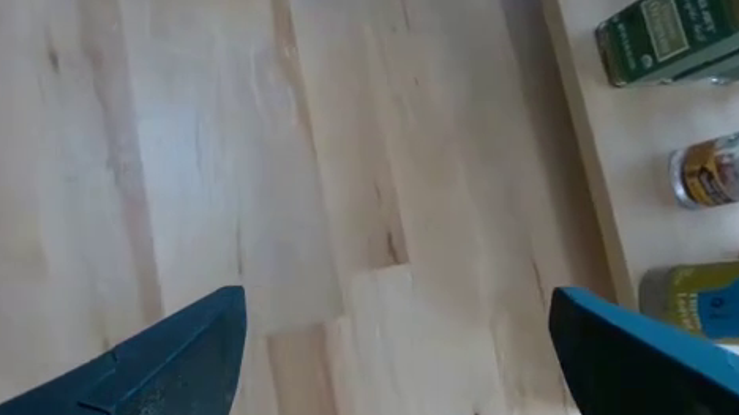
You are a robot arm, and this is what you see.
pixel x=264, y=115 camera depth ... 265 mm
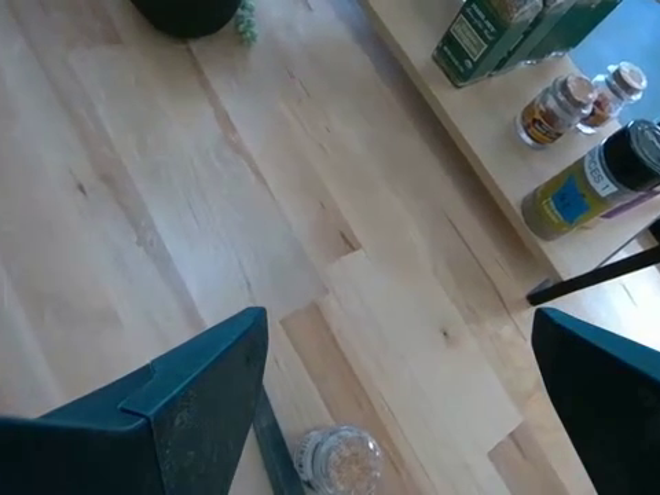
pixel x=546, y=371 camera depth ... 96 mm
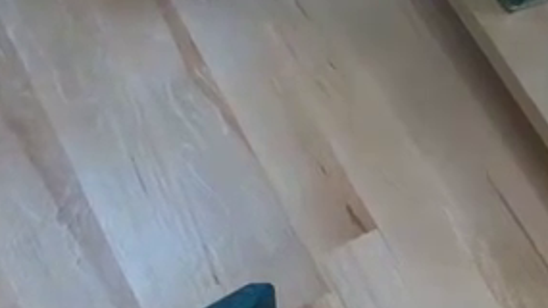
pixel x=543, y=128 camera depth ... 360 mm
